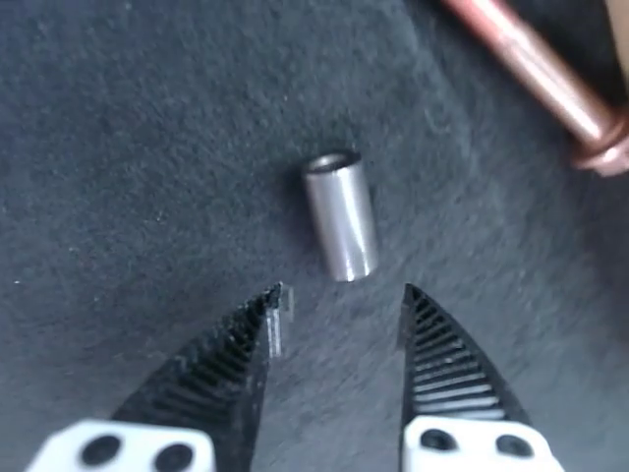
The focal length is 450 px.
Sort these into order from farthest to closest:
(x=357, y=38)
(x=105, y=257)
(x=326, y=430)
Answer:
(x=326, y=430)
(x=105, y=257)
(x=357, y=38)

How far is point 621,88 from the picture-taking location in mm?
135

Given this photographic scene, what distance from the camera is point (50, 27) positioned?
0.424 ft

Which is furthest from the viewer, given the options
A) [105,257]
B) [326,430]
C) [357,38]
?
[326,430]

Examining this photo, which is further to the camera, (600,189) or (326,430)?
(326,430)

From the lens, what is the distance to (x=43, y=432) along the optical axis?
201 millimetres

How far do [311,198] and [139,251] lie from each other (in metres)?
0.066

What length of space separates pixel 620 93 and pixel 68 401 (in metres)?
0.236

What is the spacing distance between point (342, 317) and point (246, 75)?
0.094 meters

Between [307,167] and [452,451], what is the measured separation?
0.302 feet

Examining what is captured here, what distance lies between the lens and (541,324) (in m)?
0.173

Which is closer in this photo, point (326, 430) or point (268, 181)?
point (268, 181)

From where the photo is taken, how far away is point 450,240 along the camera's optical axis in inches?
6.22

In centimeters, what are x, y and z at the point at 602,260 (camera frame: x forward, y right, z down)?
(16.1, 10.5, 1.1)

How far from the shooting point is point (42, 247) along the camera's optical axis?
16.1cm

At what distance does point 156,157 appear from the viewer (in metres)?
0.146

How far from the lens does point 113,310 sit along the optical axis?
0.172 metres

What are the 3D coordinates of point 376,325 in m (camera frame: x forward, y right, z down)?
(0.174, 0.026, 0.038)

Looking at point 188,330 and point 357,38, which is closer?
point 357,38

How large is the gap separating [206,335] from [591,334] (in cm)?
15.1

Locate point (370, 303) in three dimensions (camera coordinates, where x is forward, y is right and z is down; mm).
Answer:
(170, 23, 28)

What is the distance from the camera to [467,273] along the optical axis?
0.164 m

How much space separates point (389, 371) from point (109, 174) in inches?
5.12
